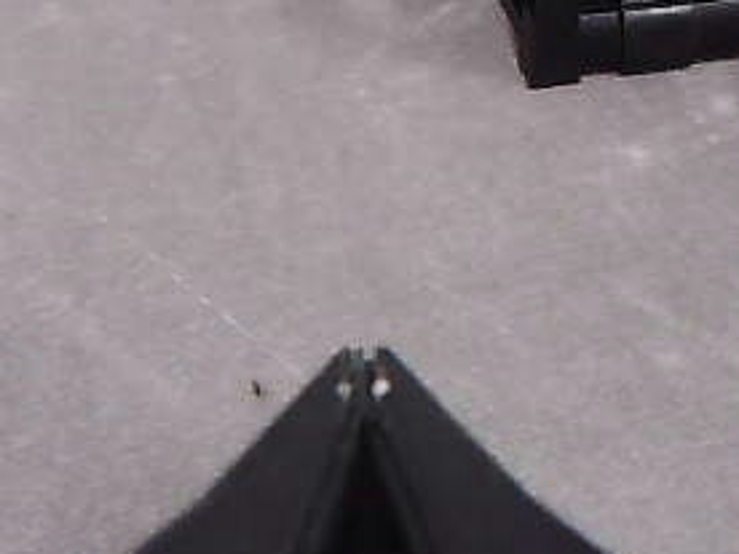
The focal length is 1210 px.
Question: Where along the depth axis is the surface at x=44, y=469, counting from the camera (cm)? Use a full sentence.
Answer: The surface at x=44, y=469 sits 25.9 cm from the camera.

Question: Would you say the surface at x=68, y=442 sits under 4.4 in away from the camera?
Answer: nope

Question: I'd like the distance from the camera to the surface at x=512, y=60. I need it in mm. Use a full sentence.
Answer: The distance between the lens and the surface at x=512, y=60 is 380 mm.

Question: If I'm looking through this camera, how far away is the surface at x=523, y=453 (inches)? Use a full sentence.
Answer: In camera coordinates, the surface at x=523, y=453 has a depth of 10.3 in.

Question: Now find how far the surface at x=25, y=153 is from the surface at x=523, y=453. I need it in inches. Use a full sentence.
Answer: The surface at x=25, y=153 lies at a distance from the surface at x=523, y=453 of about 6.7 in.

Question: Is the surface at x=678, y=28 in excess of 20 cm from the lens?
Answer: yep

